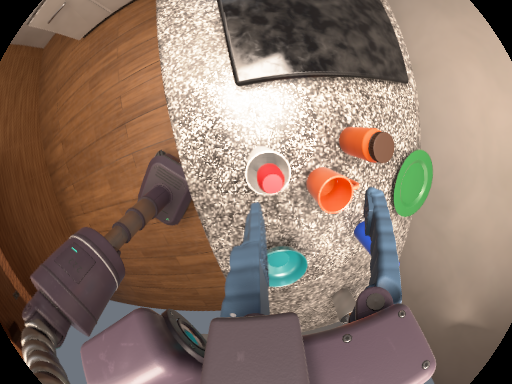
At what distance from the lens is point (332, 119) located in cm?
38.3

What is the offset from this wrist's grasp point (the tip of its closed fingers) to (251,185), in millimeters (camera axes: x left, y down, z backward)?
(16, -38, -96)

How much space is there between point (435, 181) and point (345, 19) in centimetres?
86.2

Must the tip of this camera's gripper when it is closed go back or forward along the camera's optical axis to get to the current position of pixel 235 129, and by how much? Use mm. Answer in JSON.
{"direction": "forward", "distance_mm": 185}

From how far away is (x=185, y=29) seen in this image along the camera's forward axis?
0.278m

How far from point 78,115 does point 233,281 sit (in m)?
2.276

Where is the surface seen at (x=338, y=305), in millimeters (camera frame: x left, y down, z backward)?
(-349, 480, -565)

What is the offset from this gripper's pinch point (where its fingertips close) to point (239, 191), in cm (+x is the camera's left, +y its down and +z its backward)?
(5.0, -2.8, -24.0)

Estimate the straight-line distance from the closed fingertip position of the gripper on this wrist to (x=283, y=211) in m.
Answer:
0.275

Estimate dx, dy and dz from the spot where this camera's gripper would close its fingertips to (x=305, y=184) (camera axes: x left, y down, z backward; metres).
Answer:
(-0.122, -0.046, -0.240)

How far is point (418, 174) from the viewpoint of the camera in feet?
1.445

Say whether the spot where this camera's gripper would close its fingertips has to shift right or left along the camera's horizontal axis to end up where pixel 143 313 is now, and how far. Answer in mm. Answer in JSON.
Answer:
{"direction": "left", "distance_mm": 60}

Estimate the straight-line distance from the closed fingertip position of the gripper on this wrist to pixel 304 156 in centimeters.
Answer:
26.8

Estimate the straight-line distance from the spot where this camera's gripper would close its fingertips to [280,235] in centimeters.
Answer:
31.7

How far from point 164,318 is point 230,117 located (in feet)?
1.291

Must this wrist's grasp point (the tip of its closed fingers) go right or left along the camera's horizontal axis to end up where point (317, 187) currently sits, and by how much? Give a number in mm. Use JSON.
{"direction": "right", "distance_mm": 126}

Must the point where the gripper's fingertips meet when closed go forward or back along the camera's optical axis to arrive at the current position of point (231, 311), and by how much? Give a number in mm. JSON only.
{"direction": "back", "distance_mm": 126}

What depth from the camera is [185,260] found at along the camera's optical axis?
1649 millimetres

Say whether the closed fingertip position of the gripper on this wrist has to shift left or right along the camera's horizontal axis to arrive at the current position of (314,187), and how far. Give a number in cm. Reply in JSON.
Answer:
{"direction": "right", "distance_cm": 12.4}

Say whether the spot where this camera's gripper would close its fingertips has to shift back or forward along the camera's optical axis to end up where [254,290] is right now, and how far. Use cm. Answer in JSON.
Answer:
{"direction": "back", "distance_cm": 11.4}
